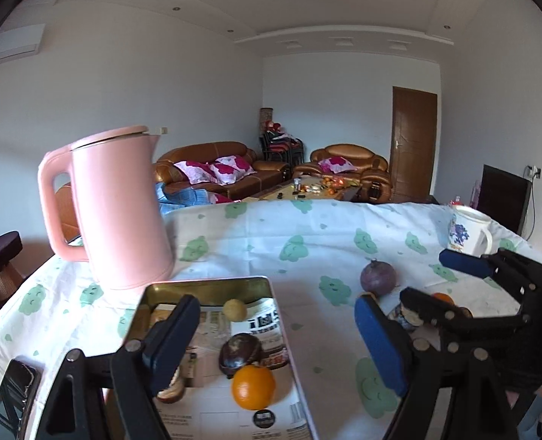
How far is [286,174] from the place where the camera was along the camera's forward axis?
144.50 inches

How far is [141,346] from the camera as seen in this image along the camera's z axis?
2.85 inches

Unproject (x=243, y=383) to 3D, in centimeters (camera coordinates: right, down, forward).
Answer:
(-2.2, 12.2, 14.2)

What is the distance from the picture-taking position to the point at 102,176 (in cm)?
22.7

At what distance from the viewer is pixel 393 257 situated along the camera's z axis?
37.7 centimetres

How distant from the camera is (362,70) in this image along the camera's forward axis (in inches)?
136.68

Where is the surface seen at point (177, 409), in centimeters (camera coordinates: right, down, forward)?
(-8.3, 16.0, 13.6)

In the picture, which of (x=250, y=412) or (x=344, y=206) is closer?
(x=250, y=412)

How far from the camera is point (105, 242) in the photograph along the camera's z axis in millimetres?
252

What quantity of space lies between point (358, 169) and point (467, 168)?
1760 millimetres

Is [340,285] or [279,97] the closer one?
[340,285]

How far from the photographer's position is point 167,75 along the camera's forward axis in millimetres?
2367

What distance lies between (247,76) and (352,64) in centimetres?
203.8

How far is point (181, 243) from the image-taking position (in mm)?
406

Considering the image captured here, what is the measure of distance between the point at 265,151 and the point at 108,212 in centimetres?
416.6

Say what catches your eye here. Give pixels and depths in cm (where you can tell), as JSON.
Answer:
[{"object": "glossy orange", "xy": [253, 388], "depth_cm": 13.9}, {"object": "pink tin", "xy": [283, 329]}]

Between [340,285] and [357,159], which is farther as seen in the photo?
[357,159]

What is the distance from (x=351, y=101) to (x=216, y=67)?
248.2 cm
